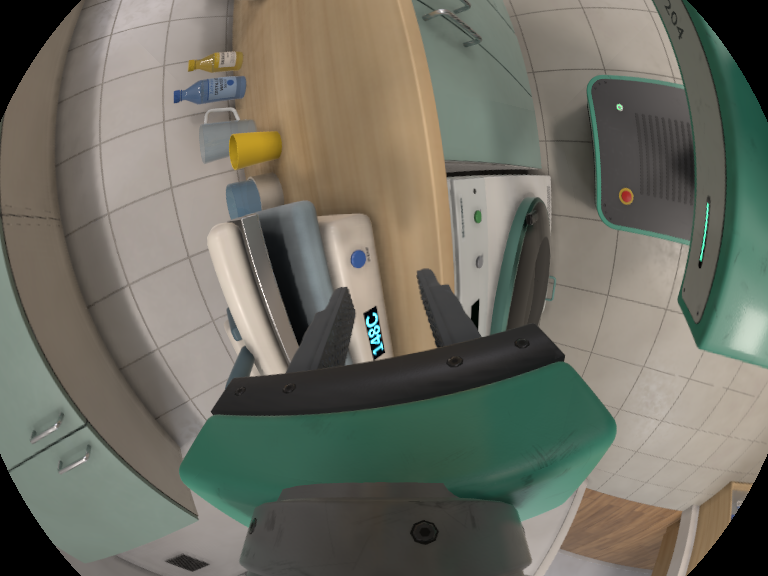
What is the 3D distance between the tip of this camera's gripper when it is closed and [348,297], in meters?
0.027

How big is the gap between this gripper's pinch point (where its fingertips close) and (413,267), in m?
0.115

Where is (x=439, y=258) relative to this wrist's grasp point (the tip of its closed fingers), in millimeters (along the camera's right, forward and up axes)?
(58, 75, 35)

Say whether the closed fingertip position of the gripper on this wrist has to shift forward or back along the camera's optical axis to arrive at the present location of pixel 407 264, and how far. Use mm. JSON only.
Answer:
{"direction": "forward", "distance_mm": 111}

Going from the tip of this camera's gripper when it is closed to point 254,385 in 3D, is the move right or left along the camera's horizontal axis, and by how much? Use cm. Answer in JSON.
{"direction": "left", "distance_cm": 4.5}

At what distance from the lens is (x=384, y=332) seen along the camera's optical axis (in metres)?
0.356

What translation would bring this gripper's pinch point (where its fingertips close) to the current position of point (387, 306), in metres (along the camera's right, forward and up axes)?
(0.004, 0.172, -0.023)

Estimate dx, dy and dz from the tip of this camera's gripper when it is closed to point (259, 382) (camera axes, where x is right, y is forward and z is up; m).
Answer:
(-0.044, -0.110, -0.029)

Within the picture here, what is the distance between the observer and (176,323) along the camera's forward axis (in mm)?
538

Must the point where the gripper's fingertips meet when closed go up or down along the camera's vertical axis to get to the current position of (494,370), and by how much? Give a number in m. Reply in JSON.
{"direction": "down", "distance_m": 0.017}

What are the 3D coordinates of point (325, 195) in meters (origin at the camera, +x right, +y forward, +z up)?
(-0.089, 0.361, 0.141)

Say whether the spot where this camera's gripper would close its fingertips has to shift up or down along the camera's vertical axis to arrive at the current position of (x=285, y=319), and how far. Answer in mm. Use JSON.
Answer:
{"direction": "down", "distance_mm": 29}

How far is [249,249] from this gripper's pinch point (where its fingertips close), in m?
0.135

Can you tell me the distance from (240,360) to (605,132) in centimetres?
92.8

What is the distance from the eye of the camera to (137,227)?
41.5cm

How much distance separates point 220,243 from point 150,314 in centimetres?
57.9

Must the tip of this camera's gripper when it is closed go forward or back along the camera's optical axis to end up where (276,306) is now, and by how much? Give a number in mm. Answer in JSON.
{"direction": "forward", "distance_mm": 54}

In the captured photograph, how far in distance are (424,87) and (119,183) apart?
2.413ft

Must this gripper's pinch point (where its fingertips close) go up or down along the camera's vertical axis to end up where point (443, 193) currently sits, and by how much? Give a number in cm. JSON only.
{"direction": "up", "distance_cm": 10.1}

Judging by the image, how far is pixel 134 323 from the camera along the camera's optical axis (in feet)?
1.447
